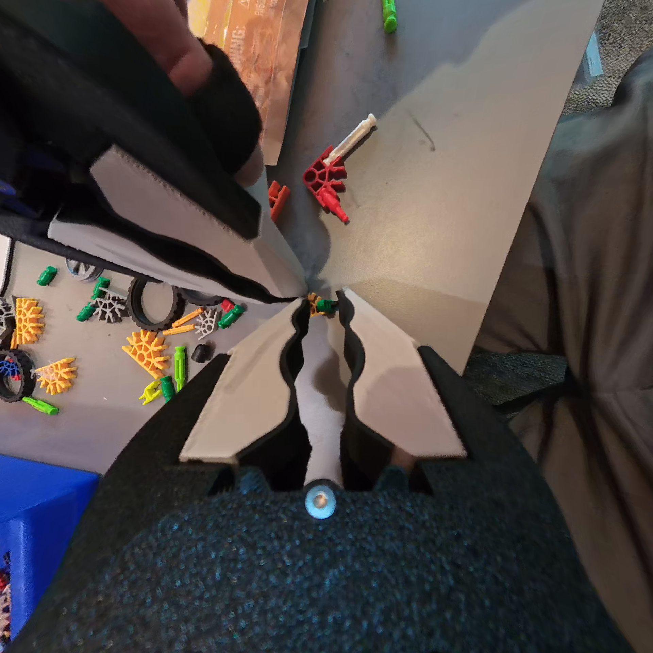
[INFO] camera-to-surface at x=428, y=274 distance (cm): 14
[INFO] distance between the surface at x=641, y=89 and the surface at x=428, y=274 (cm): 22
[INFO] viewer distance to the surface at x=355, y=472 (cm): 15
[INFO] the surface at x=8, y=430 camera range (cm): 24
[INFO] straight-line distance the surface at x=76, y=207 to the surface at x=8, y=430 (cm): 28
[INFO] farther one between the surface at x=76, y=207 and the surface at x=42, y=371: surface at x=42, y=371
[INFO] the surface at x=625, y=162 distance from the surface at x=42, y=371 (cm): 45
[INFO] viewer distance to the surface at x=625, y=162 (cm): 19
